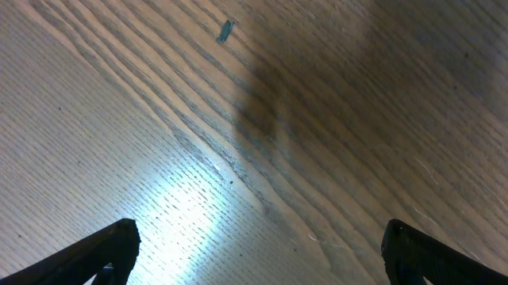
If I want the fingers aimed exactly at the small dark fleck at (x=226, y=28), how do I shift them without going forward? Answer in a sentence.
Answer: The gripper is lined up with the small dark fleck at (x=226, y=28) once it moves 18 millimeters to the left and 66 millimeters up.
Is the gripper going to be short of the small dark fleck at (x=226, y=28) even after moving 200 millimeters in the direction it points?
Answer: no
